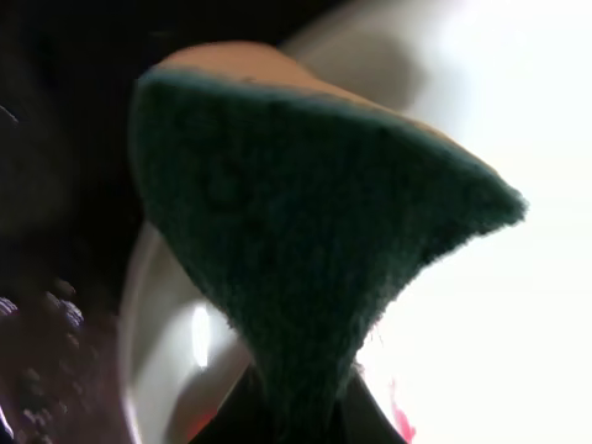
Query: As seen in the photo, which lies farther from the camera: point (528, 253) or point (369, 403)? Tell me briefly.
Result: Point (528, 253), by depth.
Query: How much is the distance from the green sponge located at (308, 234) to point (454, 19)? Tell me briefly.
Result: 0.065 m
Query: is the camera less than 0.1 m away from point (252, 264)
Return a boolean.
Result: True
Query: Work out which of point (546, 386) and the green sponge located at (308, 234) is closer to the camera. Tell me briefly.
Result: The green sponge located at (308, 234) is nearer the lens.
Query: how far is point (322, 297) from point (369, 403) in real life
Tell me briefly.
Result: That's roughly 0.019 m.
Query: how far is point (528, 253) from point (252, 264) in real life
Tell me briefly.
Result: Around 0.084 m.
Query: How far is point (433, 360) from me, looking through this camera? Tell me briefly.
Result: It's roughly 0.118 m from the lens.
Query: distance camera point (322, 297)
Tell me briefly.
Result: Depth: 0.065 m.
